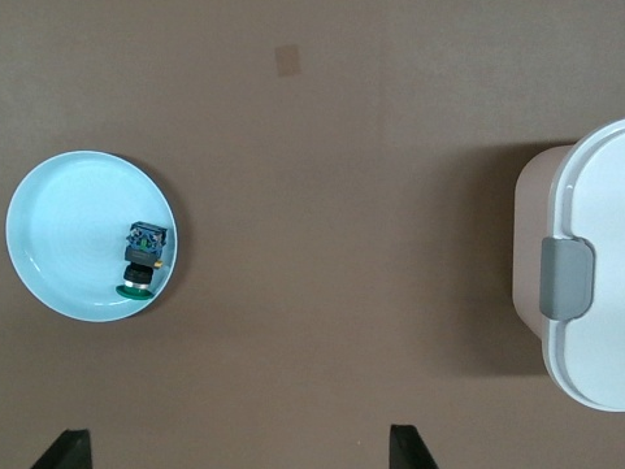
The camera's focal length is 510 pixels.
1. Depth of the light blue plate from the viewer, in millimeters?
About 544 millimeters.
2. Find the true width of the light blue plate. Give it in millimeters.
About 182 millimeters.
